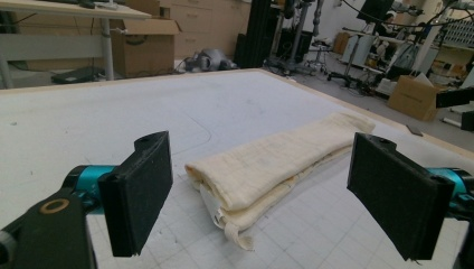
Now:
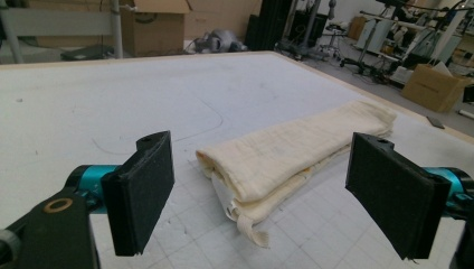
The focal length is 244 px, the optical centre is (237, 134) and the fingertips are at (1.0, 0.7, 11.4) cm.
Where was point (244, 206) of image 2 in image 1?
[231, 215]
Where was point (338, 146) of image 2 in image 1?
[320, 155]
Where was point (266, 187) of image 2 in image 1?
[252, 196]
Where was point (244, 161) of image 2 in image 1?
[230, 173]
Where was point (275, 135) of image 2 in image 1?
[260, 147]
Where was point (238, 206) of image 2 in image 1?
[225, 215]
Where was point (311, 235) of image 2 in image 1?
[295, 239]
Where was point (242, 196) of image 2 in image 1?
[228, 205]
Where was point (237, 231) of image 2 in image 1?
[225, 238]
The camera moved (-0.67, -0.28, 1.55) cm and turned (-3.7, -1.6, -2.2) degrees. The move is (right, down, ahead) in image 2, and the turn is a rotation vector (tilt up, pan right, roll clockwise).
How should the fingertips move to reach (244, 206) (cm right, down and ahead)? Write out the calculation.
In image 1: (231, 215)
Lens distortion: small
Without the rotation = (231, 215) rotated by (3.7, 1.6, 2.2) degrees = (235, 198)
Shift in x = 235 - 244 = -9 px, too small to triangulate
Depth by eye ≈ 18.3 cm
Right of the camera = (x - centre x) × depth / focal length = (244 - 237) × 18.3 / 244 = 0.5 cm
Down from the camera = (y - centre y) × depth / focal length = (206 - 134) × 18.3 / 244 = 5.4 cm
Offset = (right, down, depth) - fingertips = (0.5, 5.4, 18.3) - (1.0, 0.7, 11.4) = (-0.5, 4.7, 6.9) cm
If I closed now, would that point be between the fingertips? no
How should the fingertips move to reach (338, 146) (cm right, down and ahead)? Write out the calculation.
In image 1: (320, 155)
Lens distortion: small
Without the rotation = (320, 155) rotated by (3.7, 1.6, 2.2) degrees = (327, 143)
Shift in x = 327 - 338 = -11 px
Pixels from centre = 327 - 237 = 90 px
Depth = (focal length × move right - pixels from centre × move ahead) / shift = (244 × (-0.67) - 90 × 1.55) / (-11) = (-163.48 - 139.5) / (-11) = -302.98 / (-11) = 27.5 cm
Right of the camera = (x - centre x) × depth / focal length = (338 - 237) × 27.5 / 244 = 11.4 cm
Down from the camera = (y - centre y) × depth / focal length = (146 - 134) × 27.5 / 244 = 1.4 cm
Offset = (right, down, depth) - fingertips = (11.4, 1.4, 27.5) - (1.0, 0.7, 11.4) = (10.4, 0.7, 16.1) cm
If I closed now, would that point be between the fingertips? no
